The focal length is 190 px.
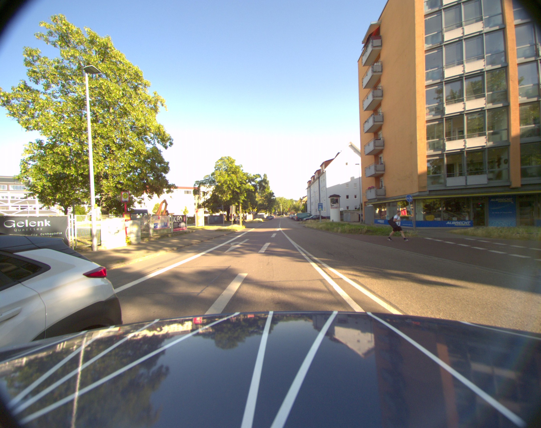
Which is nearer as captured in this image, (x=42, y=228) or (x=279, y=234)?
(x=42, y=228)

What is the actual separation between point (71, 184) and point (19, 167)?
2.16 meters

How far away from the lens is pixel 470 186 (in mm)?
14050

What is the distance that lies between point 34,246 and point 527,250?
19.9 meters

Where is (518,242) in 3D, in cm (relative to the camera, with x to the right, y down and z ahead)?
(1276, 134, 983)

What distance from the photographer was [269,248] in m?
9.86

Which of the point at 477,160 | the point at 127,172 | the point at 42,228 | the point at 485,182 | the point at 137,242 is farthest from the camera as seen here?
the point at 477,160

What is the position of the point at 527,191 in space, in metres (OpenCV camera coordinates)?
(17.20, -1.65, 12.78)

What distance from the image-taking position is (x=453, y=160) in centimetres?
1552

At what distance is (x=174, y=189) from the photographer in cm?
1522

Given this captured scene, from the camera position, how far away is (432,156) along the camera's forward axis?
14933 mm

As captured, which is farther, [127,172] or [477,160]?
[477,160]

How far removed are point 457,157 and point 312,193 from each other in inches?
2126

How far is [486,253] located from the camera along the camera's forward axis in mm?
7695

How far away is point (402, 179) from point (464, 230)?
21.9 feet

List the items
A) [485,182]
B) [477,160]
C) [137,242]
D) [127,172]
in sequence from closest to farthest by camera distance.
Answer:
[137,242] < [127,172] < [485,182] < [477,160]

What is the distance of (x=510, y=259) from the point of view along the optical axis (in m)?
6.73

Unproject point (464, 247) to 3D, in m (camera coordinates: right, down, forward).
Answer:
(9.06, 1.47, 8.94)

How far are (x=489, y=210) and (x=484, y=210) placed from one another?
0.98 ft

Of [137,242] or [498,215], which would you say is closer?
[137,242]

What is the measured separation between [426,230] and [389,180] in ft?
22.6

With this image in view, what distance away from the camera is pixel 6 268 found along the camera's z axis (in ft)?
4.41

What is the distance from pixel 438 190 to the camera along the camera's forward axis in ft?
48.5
